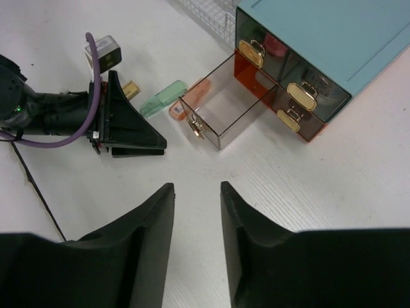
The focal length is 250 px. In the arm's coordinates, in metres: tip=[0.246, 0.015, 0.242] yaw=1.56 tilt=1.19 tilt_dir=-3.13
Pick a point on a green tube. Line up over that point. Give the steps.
Green tube: at (163, 99)
Spot straight below the gripper: (211, 217)
Error right in the image ≈ -0.075 m
Error up in the image ≈ 0.187 m
Image right, in the arm's axes = (cos(yaw), sin(yaw)) = (cos(1.56), sin(1.56)) = (0.011, 1.000)
Image up, in the arm's axes = (-sin(yaw), cos(yaw)) = (-1.000, 0.011)
Move = error right × image right + error up × image up = -0.075 × (0.011, 1.000) + 0.187 × (-1.000, 0.011) = (-0.188, -0.073) m
Target = tip + move = (0.246, 0.015) + (-0.188, -0.073) = (0.058, -0.058) m
Distance to move = √((-0.188)² + (-0.073)²) = 0.202 m
Lined up already (within 0.02 m)? 0.202 ≥ 0.02, so no
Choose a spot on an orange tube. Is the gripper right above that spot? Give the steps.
Orange tube: at (195, 93)
Spot straight below the gripper: (211, 217)
Error right in the image ≈ -0.022 m
Error up in the image ≈ 0.194 m
Image right, in the arm's axes = (cos(yaw), sin(yaw)) = (cos(1.56), sin(1.56)) = (0.011, 1.000)
Image up, in the arm's axes = (-sin(yaw), cos(yaw)) = (-1.000, 0.011)
Move = error right × image right + error up × image up = -0.022 × (0.011, 1.000) + 0.194 × (-1.000, 0.011) = (-0.194, -0.020) m
Target = tip + move = (0.246, 0.015) + (-0.194, -0.020) = (0.052, -0.005) m
Distance to move = √((-0.194)² + (-0.020)²) = 0.195 m
Lined up (within 0.02 m)? 0.195 ≥ 0.02, so no
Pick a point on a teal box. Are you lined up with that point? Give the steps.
Teal box: at (320, 39)
Spot straight below the gripper: (211, 217)
Error right in the image ≈ 0.123 m
Error up in the image ≈ 0.168 m
Image right, in the arm's axes = (cos(yaw), sin(yaw)) = (cos(1.56), sin(1.56)) = (0.011, 1.000)
Image up, in the arm's axes = (-sin(yaw), cos(yaw)) = (-1.000, 0.011)
Move = error right × image right + error up × image up = 0.123 × (0.011, 1.000) + 0.168 × (-1.000, 0.011) = (-0.167, 0.125) m
Target = tip + move = (0.246, 0.015) + (-0.167, 0.125) = (0.079, 0.140) m
Distance to move = √((-0.167)² + 0.125²) = 0.209 m
Lined up (within 0.02 m)? 0.209 ≥ 0.02, so no
